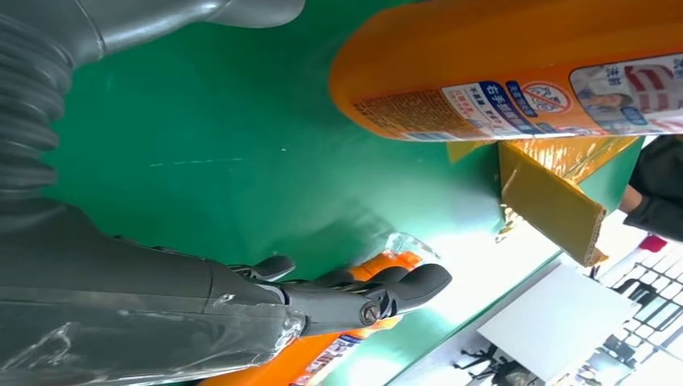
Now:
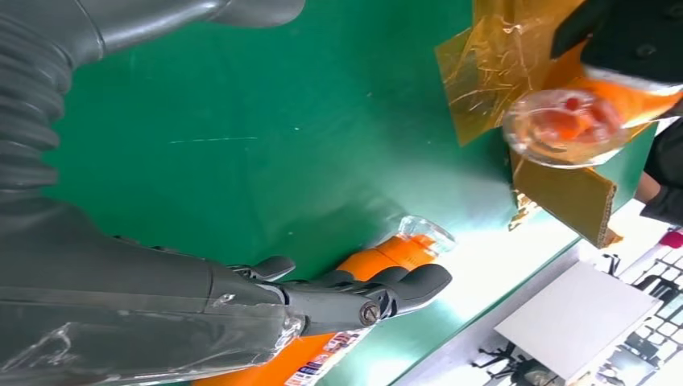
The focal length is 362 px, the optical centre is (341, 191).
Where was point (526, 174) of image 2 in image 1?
[514, 190]
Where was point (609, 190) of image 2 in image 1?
[598, 213]
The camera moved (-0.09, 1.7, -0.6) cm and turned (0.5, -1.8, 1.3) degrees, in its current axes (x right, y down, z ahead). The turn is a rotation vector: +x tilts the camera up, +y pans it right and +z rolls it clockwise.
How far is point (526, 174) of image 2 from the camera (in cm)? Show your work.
In image 1: (514, 190)
Lens distortion: small
With the camera's turn undone = (514, 190) rotated by (-0.5, 1.8, -1.3) degrees = (528, 189)
Disparity in y = 189 - 174 = 15 px
Pixels from centre = 189 - 191 = -2 px
Depth = (focal length · move down - pixels from centre · move ahead) / disparity = (362 · 1.7 - (-2) · (-0.6)) / 15 = (615.4 - 1.2) / 15 = 614.2 / 15 = 40.9 cm
